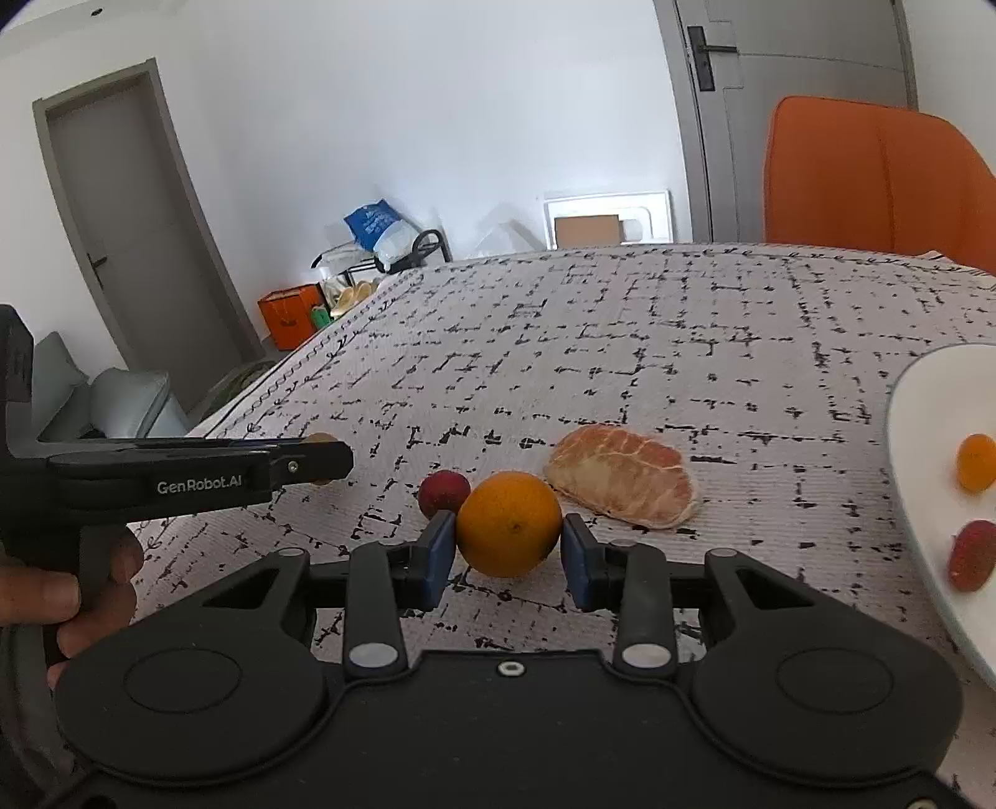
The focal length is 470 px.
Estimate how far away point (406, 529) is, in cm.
20.7
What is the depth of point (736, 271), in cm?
33.7
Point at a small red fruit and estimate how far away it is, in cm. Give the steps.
Position in the image: (444, 492)
Endpoints: (417, 498), (470, 487)
Size in the image = √((470 - 417)² + (498 - 487)²) = 54 px
Physical size ≈ 2.4 cm
Depth = focal length × physical size / size in the image = 470 × 2.4 / 54 = 20.9 cm
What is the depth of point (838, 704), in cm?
3.8
